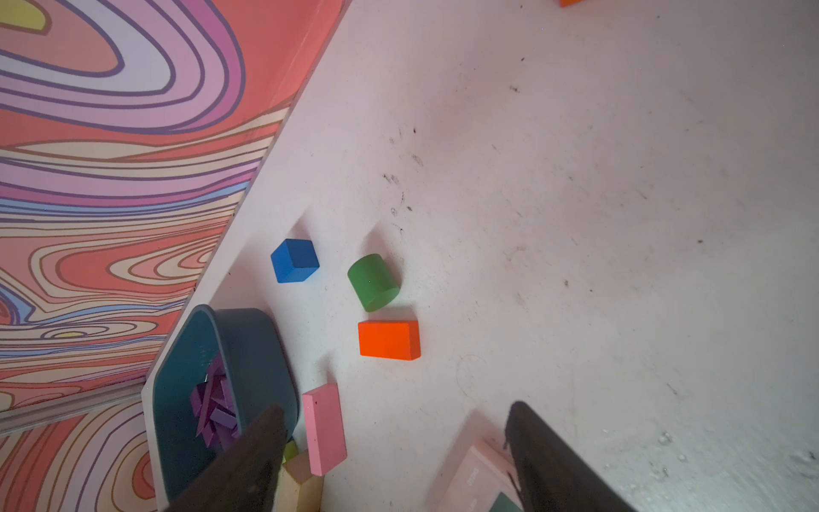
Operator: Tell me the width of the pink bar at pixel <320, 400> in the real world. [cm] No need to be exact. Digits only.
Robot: 3
